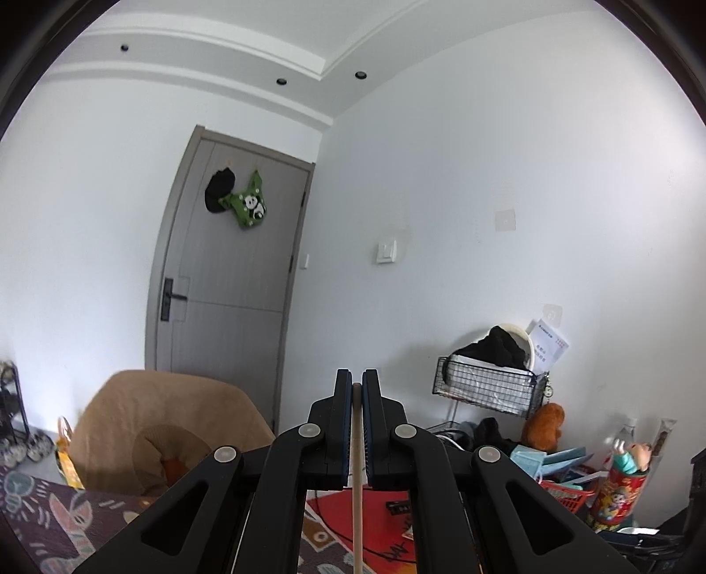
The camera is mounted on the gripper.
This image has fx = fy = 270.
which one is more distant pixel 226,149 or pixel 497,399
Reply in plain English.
That would be pixel 226,149.
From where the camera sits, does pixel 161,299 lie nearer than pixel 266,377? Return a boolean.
true
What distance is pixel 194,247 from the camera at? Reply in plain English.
Roughly 4.2 feet from the viewpoint.
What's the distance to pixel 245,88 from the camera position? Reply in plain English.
Roughly 4.0 feet from the viewpoint.
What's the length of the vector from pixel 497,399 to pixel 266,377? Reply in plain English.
The distance is about 4.7 feet.
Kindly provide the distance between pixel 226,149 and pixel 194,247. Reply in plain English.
That's roughly 2.1 feet.
